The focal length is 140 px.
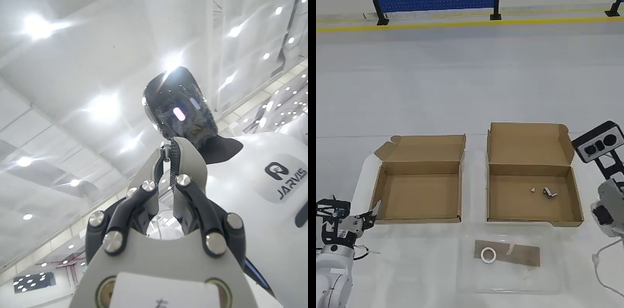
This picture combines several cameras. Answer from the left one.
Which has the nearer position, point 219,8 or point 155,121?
point 155,121

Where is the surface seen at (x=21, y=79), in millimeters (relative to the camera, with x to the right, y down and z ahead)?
(-2677, -1483, 2670)

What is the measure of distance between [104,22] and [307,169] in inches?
137.96

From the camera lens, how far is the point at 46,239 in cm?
566.5

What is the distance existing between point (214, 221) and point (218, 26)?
4.386m

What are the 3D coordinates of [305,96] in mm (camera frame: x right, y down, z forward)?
(5701, -2137, 4484)

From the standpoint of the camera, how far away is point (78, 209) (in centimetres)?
537.6

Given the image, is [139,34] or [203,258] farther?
[139,34]

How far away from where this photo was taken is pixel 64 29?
2.324 metres

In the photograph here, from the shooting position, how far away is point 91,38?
252.2 centimetres

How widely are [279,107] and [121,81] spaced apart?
605.0 centimetres

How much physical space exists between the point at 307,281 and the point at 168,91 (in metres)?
0.444

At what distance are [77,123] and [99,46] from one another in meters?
1.876

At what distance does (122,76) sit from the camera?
3145 mm

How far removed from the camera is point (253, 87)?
14.945ft

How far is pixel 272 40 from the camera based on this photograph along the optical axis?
3.429 metres

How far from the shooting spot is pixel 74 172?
14.875 feet

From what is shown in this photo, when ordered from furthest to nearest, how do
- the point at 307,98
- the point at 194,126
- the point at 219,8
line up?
the point at 307,98 > the point at 219,8 > the point at 194,126

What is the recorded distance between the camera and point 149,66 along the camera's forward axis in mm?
3145

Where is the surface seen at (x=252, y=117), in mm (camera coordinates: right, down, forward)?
(3776, -1402, 4917)

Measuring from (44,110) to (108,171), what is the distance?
8.290 ft

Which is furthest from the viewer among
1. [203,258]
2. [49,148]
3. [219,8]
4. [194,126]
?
[49,148]

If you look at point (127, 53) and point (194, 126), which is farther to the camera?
point (127, 53)
